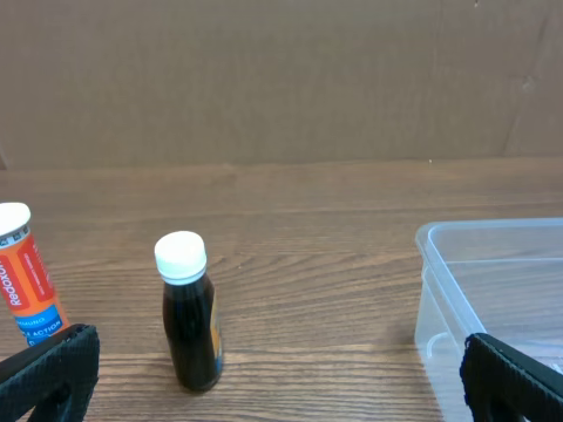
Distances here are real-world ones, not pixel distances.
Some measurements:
> Measure the straight-line distance from the spot at pixel column 236, row 347 to the spot at pixel column 5, row 313.
21.5 centimetres
> Guess how far the spot at pixel column 469, row 270 is from the lens.
28.2 centimetres
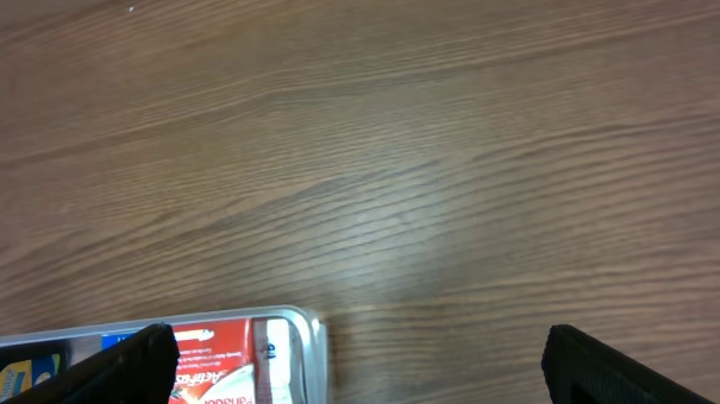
> Measure the straight-line distance from the spot at pixel column 480, row 390 to the spot at pixel column 42, row 121.
52.6 centimetres
> Guess how far the spot at pixel column 480, row 390 is from the lens.
33.0 centimetres
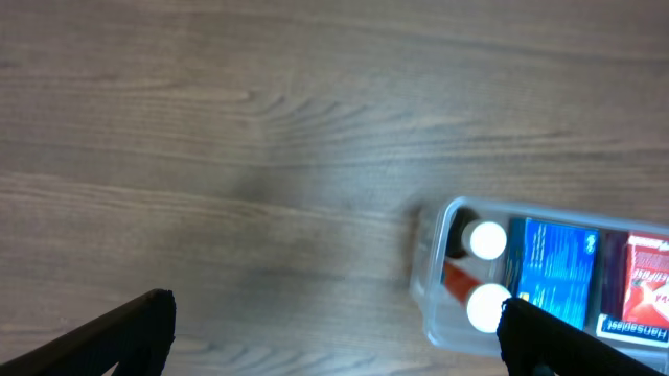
> Measure the straight-line distance from the spot at pixel column 16, row 323 to the spot at pixel column 538, row 285.
56.3 centimetres
> Guess how far the spot at pixel column 16, row 323 is from the lens.
36.6 centimetres
